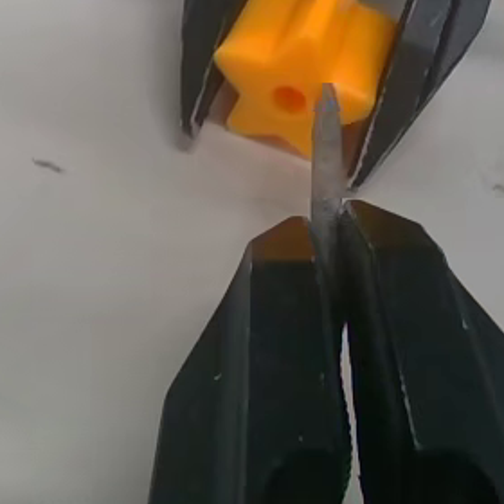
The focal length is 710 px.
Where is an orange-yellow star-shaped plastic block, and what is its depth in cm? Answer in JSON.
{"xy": [301, 72], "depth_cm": 13.6}
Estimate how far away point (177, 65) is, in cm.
16.3
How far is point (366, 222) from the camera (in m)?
0.087
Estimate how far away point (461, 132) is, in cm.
16.5
